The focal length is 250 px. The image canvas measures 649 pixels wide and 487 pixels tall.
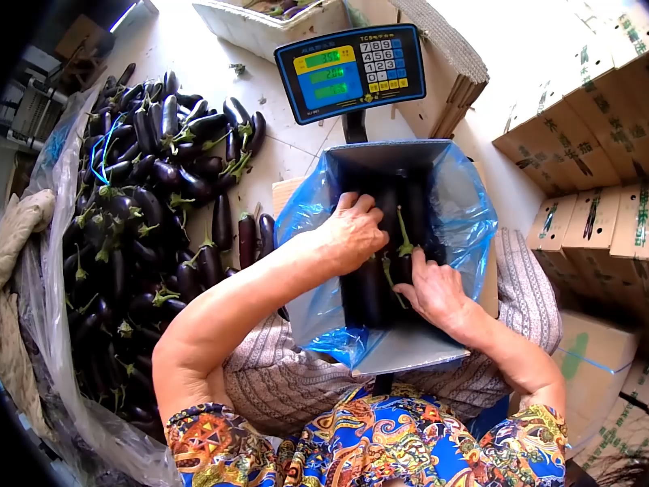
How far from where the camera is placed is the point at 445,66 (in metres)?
0.294

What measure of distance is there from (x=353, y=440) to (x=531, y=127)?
0.809m

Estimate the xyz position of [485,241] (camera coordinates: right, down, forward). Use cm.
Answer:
(26.7, -0.4, 35.3)

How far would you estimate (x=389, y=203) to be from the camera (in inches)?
16.28

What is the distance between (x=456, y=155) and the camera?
33.7cm

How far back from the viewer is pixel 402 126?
2.237ft

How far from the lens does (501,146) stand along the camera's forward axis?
617mm

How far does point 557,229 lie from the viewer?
1.629ft

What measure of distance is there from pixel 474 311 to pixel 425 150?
0.916 ft

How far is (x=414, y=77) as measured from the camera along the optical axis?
34.6 centimetres

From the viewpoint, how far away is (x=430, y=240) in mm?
390

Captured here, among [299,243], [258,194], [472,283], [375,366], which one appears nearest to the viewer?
[299,243]

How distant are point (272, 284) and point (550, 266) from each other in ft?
2.744

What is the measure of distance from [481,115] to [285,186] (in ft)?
2.384

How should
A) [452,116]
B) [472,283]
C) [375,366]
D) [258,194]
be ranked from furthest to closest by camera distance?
1. [258,194]
2. [452,116]
3. [472,283]
4. [375,366]

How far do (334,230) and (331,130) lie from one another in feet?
1.679

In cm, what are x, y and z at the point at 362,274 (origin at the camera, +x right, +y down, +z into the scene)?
(6.2, 5.2, 40.6)

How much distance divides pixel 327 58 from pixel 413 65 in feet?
0.495

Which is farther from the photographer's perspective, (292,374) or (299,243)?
(292,374)

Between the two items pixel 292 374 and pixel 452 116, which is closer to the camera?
pixel 292 374

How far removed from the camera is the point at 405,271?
40.5cm

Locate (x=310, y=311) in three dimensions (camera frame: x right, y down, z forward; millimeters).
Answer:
(-25, 114, 405)
